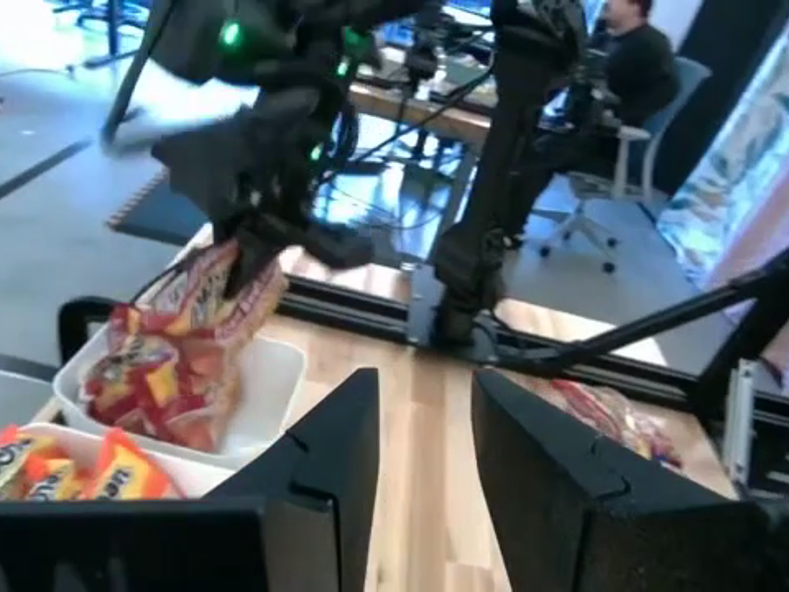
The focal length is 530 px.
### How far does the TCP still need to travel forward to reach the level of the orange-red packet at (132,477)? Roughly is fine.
22cm.

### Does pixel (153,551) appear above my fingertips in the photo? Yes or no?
No.

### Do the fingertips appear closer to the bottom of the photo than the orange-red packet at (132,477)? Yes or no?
No.

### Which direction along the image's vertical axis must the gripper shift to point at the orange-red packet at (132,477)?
Down.

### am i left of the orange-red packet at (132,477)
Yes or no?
No.

